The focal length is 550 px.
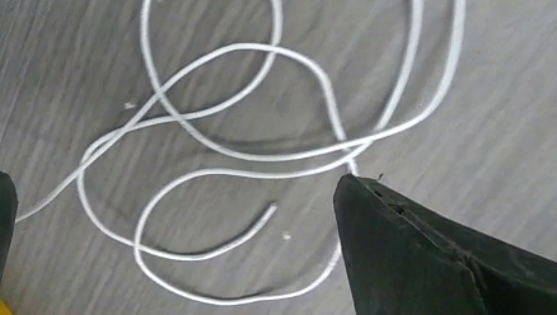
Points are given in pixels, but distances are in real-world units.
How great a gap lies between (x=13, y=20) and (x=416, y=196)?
145 mm

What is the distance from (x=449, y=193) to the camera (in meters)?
0.200

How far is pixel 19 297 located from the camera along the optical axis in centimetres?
20.4

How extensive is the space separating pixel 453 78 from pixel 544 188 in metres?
0.056

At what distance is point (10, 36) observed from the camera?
0.509 feet

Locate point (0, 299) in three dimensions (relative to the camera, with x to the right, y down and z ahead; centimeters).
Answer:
(-10.8, 5.5, 20.3)

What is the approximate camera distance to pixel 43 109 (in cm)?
16.8

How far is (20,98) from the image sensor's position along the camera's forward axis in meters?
0.165

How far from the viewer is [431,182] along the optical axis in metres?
0.197

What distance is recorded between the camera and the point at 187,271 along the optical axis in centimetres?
20.5

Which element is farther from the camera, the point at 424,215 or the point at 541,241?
the point at 541,241

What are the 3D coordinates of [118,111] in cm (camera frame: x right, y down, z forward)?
(-5.2, -1.5, 17.1)

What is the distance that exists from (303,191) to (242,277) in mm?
43

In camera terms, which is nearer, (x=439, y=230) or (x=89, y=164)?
(x=439, y=230)

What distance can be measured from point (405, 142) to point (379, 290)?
7.5 centimetres

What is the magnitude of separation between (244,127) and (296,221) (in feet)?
0.136

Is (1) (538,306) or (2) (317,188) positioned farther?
(2) (317,188)

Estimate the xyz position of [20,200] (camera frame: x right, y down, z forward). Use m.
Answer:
(-0.090, 0.015, 0.183)

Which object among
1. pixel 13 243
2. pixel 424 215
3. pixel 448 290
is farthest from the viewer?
pixel 13 243

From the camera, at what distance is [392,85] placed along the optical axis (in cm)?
17.8

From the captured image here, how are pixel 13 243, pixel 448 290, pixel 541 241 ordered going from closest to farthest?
pixel 448 290 → pixel 13 243 → pixel 541 241

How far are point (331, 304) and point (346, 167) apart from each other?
6.0 centimetres

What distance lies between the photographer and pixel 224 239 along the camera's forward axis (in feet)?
0.657
